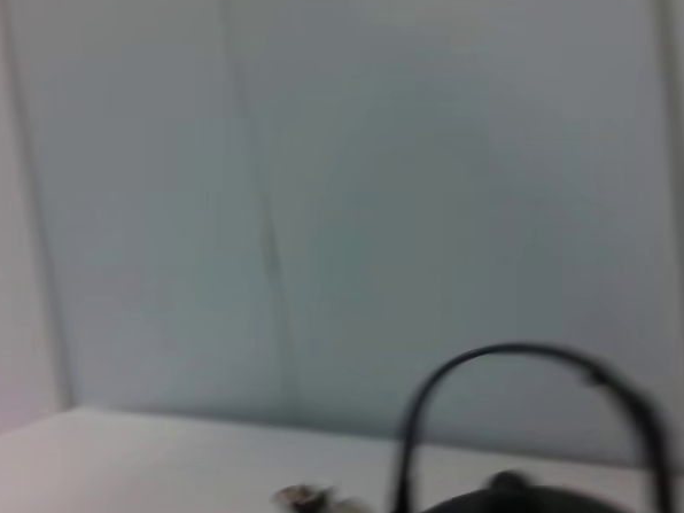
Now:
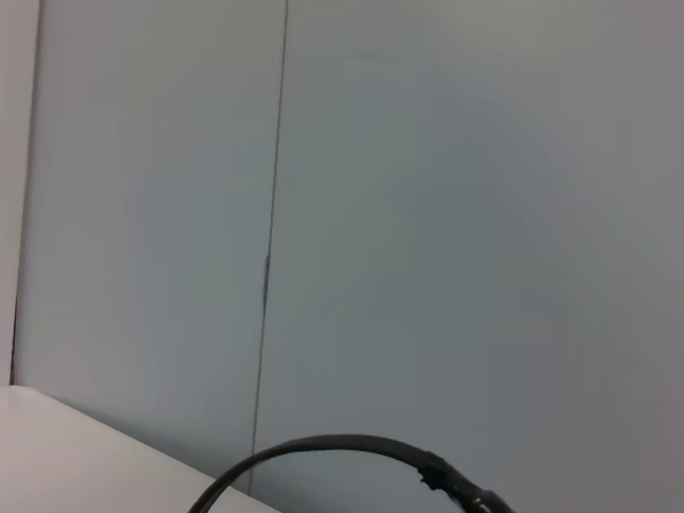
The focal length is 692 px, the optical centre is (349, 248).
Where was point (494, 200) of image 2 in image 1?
[426, 128]
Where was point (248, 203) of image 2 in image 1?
[228, 189]
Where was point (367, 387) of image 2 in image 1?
[369, 310]
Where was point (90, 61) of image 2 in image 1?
[54, 106]
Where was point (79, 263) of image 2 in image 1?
[96, 284]
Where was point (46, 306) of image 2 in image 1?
[77, 331]
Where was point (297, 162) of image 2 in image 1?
[260, 143]
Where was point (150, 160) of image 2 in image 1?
[133, 177]
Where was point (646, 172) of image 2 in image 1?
[535, 72]
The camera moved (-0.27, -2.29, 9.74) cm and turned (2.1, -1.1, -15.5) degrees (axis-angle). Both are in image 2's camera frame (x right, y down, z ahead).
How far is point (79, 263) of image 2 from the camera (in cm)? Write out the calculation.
Match in image 1: (96, 284)
Lens distortion: small
Corrected for the turn = (96, 284) rotated by (-2.1, 1.1, 15.5) degrees = (107, 242)
Shift in x = 107 − 79 = 28 px
Pixels from centre = 107 − 349 = -242 px
Depth = (focal length × move right − pixels from centre × move ahead) / shift = (692 × (-0.27) − (-242) × 9.74) / 28 = (-186.84 − (-2357.08)) / 28 = 2170.24 / 28 = 77.5 cm
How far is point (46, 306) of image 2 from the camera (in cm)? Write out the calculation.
Match in image 1: (77, 331)
Lens distortion: small
Corrected for the turn = (77, 331) rotated by (-2.1, 1.1, 15.5) degrees = (76, 282)
Shift in x = 76 − 46 = 30 px
Pixels from centre = 76 − 349 = -273 px
Depth = (focal length × move right − pixels from centre × move ahead) / shift = (692 × (-0.27) − (-273) × 9.74) / 30 = (-186.84 − (-2659.02)) / 30 = 2472.18 / 30 = 82.4 cm
